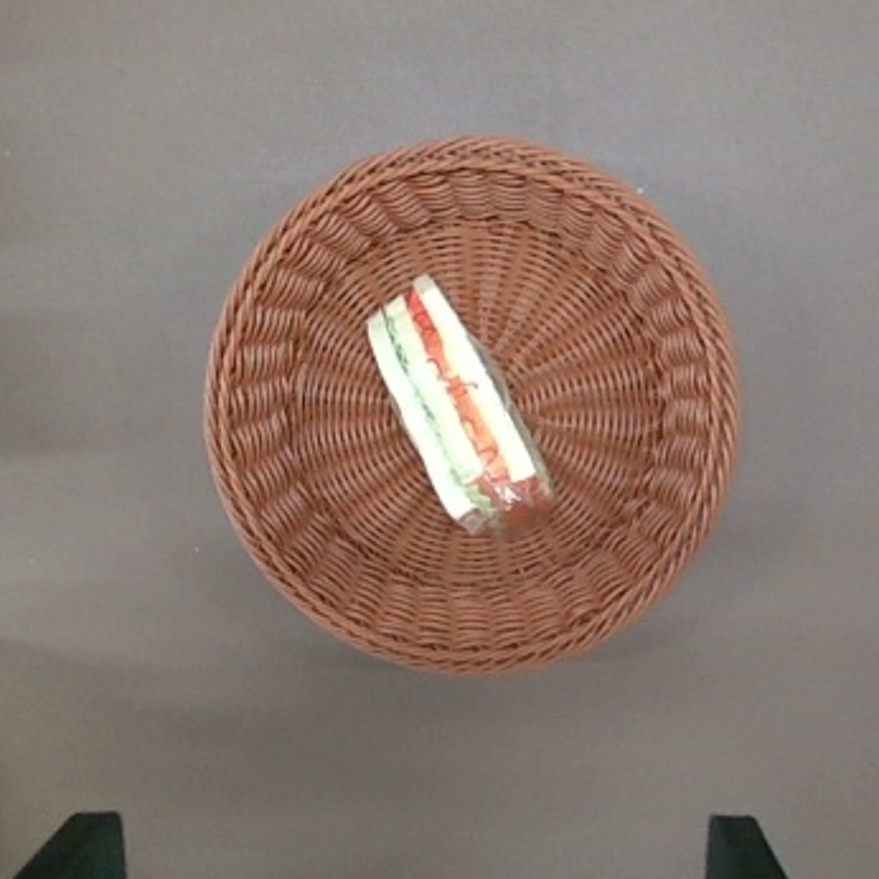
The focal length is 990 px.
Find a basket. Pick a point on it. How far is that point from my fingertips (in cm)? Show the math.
Where the fingertips would meet: pixel (424, 829), depth ~ 16.3 cm
Basket: pixel (275, 478), depth ~ 57.4 cm
Forward = object depth - fingertip depth = 57.4 - 16.3 = 41.1 cm
Right of the fingertips ~ -11.7 cm
Down from the fingertips ~ -7.3 cm
Distance = sqrt(forward**2 + right**2 + down**2) = sqrt(41.1**2 + (-11.7)**2 + (-7.3)**2) = 43.4 cm
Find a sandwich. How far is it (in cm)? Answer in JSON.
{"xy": [458, 410], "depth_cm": 49.3}
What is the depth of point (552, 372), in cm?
57.0
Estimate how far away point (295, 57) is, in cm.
55.5
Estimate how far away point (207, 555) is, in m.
0.613
